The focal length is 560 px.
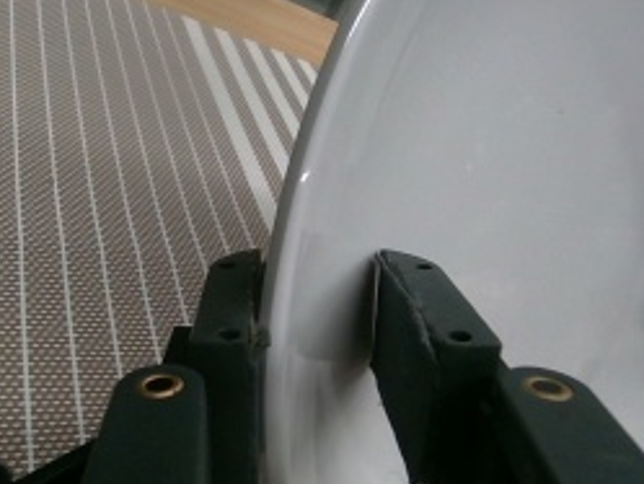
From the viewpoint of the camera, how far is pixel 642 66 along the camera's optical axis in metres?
0.173

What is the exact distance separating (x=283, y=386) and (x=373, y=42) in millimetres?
53

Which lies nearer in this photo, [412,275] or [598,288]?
[412,275]

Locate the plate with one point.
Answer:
(521, 151)

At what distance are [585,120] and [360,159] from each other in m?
0.097

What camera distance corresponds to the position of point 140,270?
18.6 cm

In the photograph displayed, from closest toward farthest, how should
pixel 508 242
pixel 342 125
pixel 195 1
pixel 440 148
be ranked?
pixel 342 125, pixel 440 148, pixel 508 242, pixel 195 1

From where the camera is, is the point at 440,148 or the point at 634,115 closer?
the point at 440,148

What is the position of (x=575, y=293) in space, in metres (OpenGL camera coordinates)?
(0.079, -0.017, -0.185)

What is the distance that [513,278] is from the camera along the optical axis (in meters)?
0.161

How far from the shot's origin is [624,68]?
0.167 m

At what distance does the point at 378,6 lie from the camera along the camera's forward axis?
83 mm

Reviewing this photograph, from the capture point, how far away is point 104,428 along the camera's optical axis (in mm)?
59

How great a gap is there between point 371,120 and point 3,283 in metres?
0.121

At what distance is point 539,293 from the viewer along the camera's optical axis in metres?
0.173

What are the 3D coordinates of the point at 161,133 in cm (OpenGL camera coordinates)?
(-7.3, 4.9, -25.1)

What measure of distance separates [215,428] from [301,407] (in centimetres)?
1.7

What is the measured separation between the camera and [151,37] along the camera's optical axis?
0.312m
